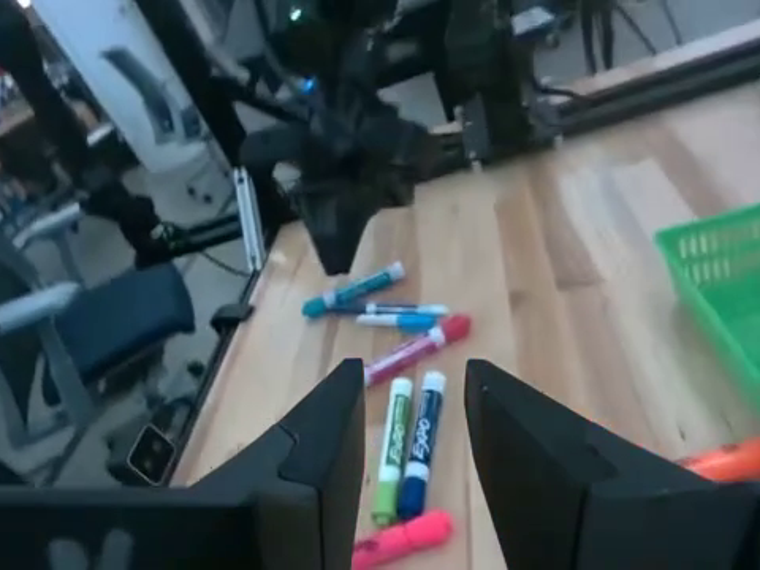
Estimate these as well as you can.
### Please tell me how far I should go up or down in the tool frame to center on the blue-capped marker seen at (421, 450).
Down by 18.1cm.

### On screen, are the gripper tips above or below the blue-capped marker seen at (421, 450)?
Above.

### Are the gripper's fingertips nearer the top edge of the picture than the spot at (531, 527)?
Yes.

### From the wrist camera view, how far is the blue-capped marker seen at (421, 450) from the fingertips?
Approximately 27.6cm.

